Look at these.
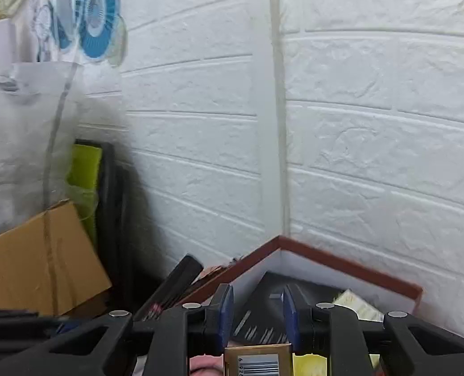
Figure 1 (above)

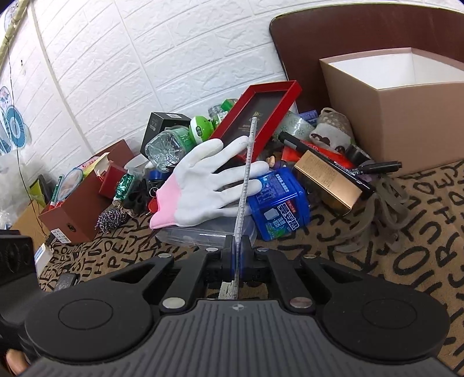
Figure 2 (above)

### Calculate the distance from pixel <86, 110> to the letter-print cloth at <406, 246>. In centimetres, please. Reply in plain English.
roughly 80.8 centimeters

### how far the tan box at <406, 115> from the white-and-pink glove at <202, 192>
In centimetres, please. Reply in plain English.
They're about 25.5 centimeters apart.

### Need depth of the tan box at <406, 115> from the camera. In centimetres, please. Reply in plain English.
17.5 centimeters or so.

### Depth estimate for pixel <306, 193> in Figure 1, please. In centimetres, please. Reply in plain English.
I'd say 38.8 centimeters.

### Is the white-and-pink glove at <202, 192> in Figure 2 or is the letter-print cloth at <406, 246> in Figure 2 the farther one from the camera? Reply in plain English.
It would be the white-and-pink glove.

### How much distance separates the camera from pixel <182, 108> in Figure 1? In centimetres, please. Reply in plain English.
Estimated at 49.7 centimeters.

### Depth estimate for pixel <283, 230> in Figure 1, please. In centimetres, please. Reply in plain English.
I'd estimate 42.1 centimeters.

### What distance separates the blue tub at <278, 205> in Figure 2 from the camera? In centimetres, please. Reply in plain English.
It's roughly 21.1 centimeters from the lens.

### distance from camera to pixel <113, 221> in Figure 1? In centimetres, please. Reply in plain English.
Depth: 60.3 centimeters.

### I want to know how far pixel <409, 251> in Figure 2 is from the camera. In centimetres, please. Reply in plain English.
15.2 centimeters from the camera.

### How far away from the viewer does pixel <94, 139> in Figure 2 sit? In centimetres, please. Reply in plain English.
I'd say 60.0 centimeters.

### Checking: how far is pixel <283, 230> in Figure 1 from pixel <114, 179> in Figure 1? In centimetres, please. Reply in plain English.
Close to 34.9 centimeters.

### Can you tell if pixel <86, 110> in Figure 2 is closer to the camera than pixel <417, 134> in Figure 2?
no

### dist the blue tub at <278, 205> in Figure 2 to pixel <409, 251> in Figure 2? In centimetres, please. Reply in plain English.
They're about 14.2 centimeters apart.

